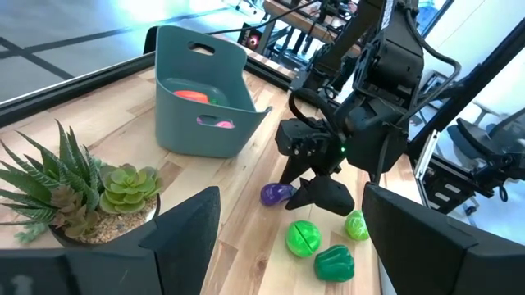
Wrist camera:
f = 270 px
If the gripper wants to line up with the round lime-green toy @ x=303, y=234, which way should it move laterally? right
To line up with the green pepper @ x=334, y=260, should the gripper sidestep left or right? right
Does forward motion of 0.1 m put the gripper's fingertips on the near side of the point level with the round lime-green toy @ x=303, y=234? yep
